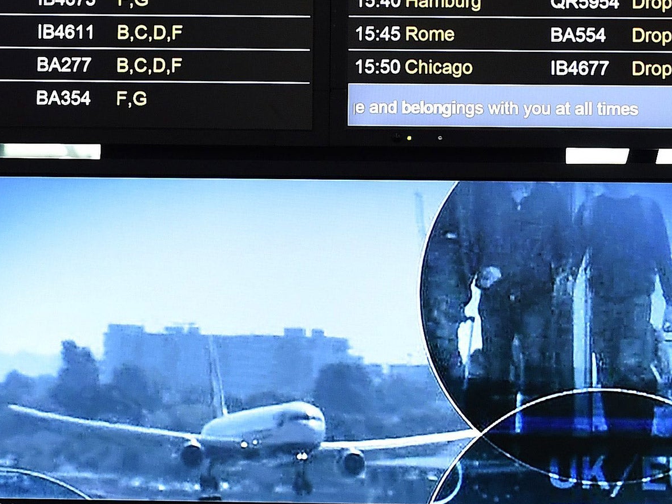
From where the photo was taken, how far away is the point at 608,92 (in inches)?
83.9

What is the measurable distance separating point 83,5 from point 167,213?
1.41ft

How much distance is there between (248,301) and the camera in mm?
2072

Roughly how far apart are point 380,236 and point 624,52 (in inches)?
22.2

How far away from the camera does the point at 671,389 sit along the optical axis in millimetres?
2058

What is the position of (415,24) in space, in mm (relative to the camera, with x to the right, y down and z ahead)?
(146, -421, 2146)

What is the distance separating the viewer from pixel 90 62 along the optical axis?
2.14m

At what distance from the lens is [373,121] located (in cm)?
215

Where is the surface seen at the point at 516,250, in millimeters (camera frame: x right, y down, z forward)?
(323, -3, 2073)

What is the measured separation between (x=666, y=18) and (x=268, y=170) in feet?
2.57

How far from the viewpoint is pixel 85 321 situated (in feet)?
6.78

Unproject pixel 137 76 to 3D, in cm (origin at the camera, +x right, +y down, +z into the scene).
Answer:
(-37, -33, 214)

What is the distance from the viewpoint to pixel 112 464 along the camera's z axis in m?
2.05

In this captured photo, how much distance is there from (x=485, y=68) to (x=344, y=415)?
0.69 metres

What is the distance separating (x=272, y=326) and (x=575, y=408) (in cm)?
56

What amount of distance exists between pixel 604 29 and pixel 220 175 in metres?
0.76

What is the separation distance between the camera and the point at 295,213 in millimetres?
2084

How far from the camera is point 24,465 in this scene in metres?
2.05
